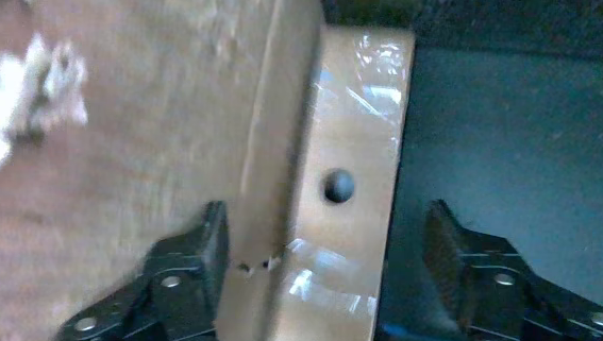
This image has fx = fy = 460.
range to the spot at pixel (368, 48) (millimeters) ... 275
direct distance the spot at pixel (566, 51)–the spot at pixel (478, 60) (millimeters) ... 48
estimated 3D distance, the spot at pixel (564, 112) to the spot at pixel (540, 85) (millimeters) ... 21
distance from camera to the spot at pixel (437, 142) (millimeters) ... 282
the spot at pixel (566, 51) depth estimate (millimeters) ... 272
depth reading for the spot at pixel (478, 60) (millimeters) ... 287
the spot at pixel (564, 112) depth value (millimeters) ... 273
the spot at pixel (500, 73) range from camera (millimeters) ... 283
